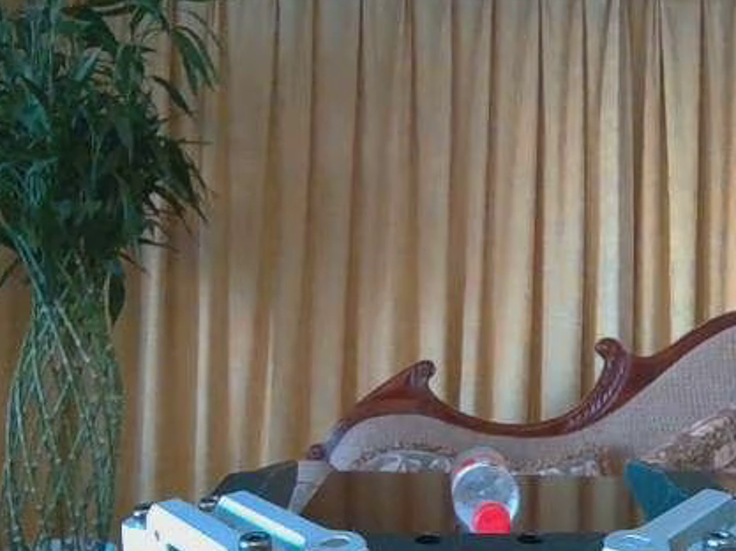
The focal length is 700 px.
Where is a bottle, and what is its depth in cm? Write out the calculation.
Position in the image: (482, 493)
Edges: (450, 491), (519, 491)
Apparent span = 519 - 450 = 69 px
Actual span ≈ 6.8 cm
Distance from the camera = focal length * actual span / apparent span = 700 * 6.8 / 69 = 69.0 cm
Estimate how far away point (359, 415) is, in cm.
209.8
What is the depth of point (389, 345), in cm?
263.6
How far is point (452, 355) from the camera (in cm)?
263.7
